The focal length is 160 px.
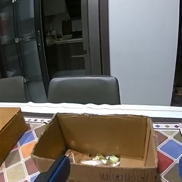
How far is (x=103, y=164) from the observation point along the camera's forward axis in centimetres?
36.2

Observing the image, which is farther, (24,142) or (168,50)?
(168,50)

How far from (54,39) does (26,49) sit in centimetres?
212.0

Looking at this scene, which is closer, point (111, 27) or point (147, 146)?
point (147, 146)

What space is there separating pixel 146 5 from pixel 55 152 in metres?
1.234

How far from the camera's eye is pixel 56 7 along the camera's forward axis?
3256 mm

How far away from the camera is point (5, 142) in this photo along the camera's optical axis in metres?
0.466

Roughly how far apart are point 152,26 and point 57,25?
120.39 inches

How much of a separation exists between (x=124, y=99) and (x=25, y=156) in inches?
46.68

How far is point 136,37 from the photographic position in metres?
1.228

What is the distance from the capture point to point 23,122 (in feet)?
1.912

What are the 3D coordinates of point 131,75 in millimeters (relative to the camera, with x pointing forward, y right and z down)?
(1381, 365, -144)

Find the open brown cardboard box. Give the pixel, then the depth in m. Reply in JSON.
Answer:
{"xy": [96, 181], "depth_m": 0.247}

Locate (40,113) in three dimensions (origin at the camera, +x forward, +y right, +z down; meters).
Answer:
(0.701, -0.238, 0.099)

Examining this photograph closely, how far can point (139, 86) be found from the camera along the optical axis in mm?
1406

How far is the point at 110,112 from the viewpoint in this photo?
0.643m

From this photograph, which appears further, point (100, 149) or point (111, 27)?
point (111, 27)

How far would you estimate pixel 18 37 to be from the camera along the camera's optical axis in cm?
164.4
